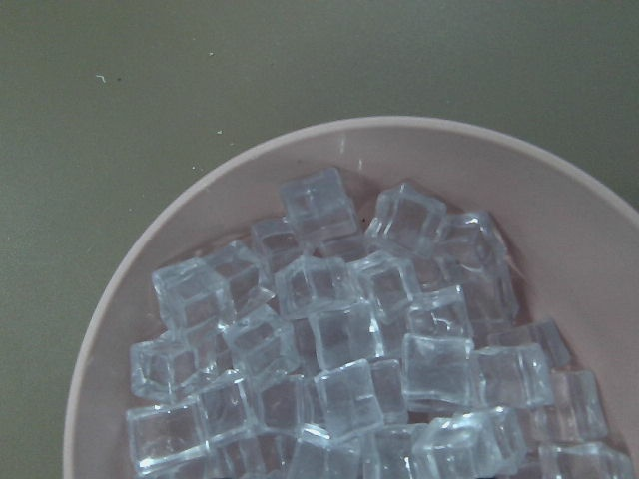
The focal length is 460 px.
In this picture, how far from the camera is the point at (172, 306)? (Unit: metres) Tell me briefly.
The point at (172, 306) lies at roughly 0.166 metres from the camera.

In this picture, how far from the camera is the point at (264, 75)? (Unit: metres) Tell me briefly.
The point at (264, 75) lies at roughly 0.268 metres from the camera.

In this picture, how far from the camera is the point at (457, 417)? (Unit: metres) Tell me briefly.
The point at (457, 417) lies at roughly 0.164 metres from the camera.

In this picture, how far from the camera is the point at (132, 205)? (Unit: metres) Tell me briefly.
The point at (132, 205) lies at roughly 0.265 metres from the camera.

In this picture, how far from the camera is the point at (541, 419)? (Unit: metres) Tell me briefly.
The point at (541, 419) lies at roughly 0.163 metres from the camera.

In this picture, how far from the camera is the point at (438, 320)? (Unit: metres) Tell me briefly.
The point at (438, 320) lies at roughly 0.172 metres from the camera.

